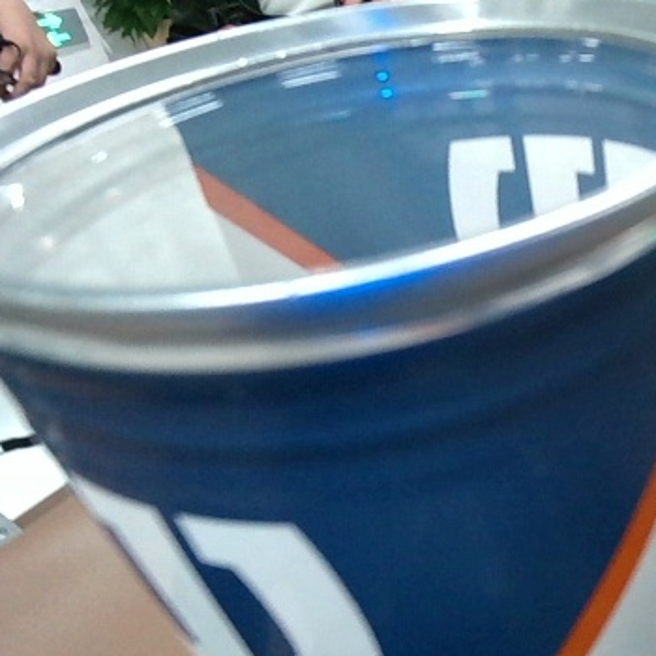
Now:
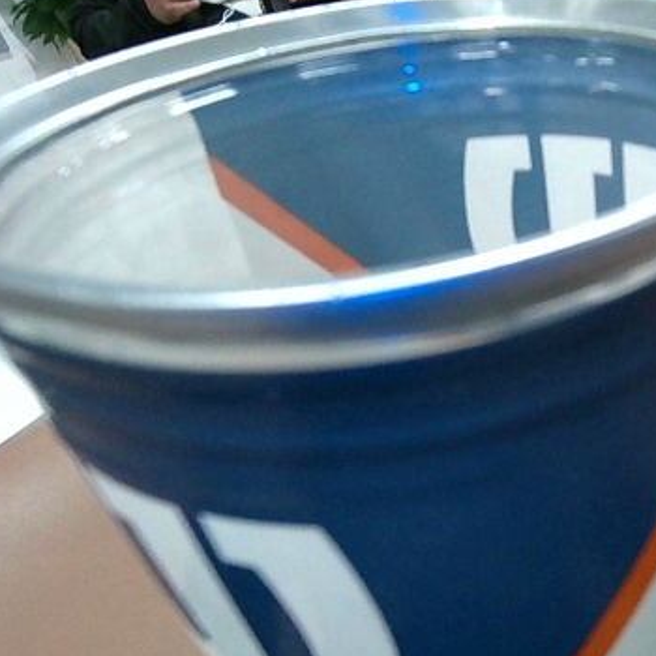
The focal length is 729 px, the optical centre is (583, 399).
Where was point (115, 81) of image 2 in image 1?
moved
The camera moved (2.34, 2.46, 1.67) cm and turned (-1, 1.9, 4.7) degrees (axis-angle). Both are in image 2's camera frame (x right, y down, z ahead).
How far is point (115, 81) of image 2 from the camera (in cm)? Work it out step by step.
In image 1: it moved, so can't triangulate
Depth by eye ≈ 11.5 cm
